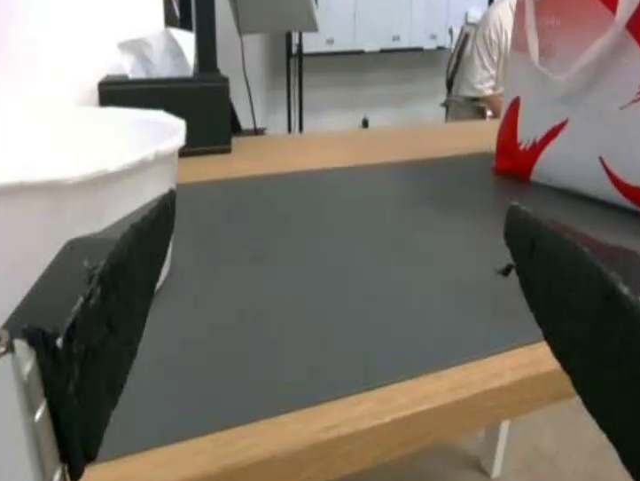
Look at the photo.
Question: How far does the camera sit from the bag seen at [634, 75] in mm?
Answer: 430mm

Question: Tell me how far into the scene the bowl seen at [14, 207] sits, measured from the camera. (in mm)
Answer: 234mm

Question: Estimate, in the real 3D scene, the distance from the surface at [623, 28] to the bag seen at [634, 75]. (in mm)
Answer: 36mm

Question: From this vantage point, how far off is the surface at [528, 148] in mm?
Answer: 574mm

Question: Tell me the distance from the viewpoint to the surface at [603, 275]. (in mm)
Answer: 93mm

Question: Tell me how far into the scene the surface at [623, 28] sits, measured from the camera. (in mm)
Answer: 425mm

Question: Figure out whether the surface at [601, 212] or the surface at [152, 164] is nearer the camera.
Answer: the surface at [152, 164]

